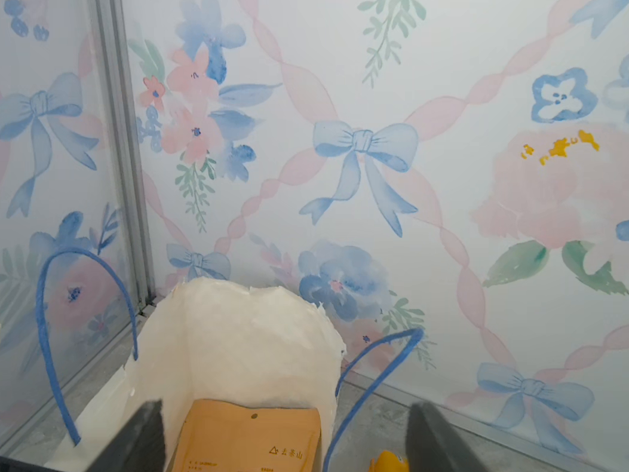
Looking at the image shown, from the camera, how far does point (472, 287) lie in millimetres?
586

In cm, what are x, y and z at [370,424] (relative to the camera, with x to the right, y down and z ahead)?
(8.0, 25.9, 63.5)

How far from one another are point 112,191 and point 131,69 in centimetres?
20.7

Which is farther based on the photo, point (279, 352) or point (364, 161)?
point (364, 161)

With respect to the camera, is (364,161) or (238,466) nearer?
(238,466)

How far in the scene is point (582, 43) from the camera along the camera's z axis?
1.376 ft

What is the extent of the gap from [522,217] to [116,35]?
2.069 ft

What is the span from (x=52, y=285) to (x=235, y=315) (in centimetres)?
36.7

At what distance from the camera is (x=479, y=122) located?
0.49 metres

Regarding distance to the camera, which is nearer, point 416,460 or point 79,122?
point 416,460

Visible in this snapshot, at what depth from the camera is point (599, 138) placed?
0.45m

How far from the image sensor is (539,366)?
60.4 cm

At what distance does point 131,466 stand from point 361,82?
0.50 m

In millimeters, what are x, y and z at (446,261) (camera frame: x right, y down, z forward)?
(183, 30, 584)

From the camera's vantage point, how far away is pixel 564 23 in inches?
16.35

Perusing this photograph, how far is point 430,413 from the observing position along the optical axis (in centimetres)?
9.4

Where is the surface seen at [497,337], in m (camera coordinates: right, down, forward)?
(0.259, 0.133, 0.608)

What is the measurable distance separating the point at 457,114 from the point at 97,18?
1.746 feet

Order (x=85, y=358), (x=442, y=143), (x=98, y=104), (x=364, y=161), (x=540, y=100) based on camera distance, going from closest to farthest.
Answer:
(x=540, y=100) < (x=442, y=143) < (x=364, y=161) < (x=98, y=104) < (x=85, y=358)

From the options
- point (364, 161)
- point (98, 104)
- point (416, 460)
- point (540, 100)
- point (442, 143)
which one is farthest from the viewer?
point (98, 104)

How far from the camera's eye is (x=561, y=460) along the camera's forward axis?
2.060ft

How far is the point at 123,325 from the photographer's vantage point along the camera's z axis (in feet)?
2.57

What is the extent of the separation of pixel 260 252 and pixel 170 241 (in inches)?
7.59
